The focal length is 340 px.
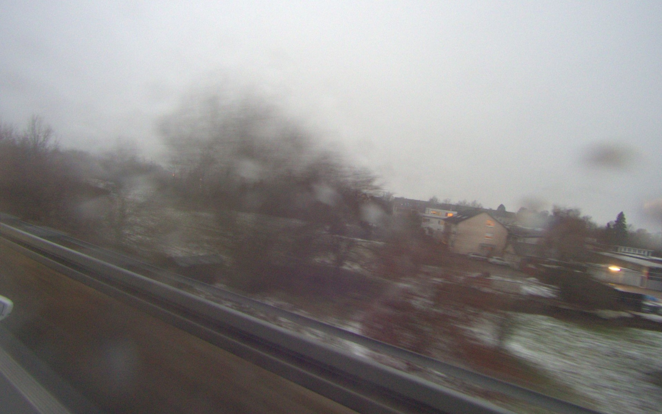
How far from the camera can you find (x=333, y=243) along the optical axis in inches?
500

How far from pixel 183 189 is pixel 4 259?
181 inches

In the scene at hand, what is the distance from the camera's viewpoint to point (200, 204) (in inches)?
364

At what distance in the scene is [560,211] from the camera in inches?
3075

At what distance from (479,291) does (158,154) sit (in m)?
11.1

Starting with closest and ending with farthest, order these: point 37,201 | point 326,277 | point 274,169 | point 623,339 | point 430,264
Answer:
point 274,169
point 430,264
point 326,277
point 37,201
point 623,339

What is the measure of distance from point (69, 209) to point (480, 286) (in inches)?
831

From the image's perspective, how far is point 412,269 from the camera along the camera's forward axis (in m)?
12.1

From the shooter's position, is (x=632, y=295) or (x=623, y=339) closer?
(x=623, y=339)

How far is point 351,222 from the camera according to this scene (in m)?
10.6

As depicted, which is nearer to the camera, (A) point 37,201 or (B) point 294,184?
(B) point 294,184

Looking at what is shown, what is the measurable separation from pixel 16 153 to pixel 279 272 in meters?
20.1

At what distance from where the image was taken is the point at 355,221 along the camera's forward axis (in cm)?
1155

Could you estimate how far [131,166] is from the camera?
22.2 m

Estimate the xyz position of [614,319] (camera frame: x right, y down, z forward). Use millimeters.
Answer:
(31303, 11058, 37791)

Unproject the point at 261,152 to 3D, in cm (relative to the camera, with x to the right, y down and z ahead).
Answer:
(-196, -170, 942)

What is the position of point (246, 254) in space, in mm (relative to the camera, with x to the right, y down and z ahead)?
(-2733, 1146, 10760)

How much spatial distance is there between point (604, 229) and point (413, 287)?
124 feet

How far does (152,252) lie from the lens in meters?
15.7

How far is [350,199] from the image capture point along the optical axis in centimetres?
1097

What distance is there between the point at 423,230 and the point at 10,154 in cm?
2343

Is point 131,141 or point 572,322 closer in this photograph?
point 131,141

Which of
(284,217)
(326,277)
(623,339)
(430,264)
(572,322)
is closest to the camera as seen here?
(284,217)
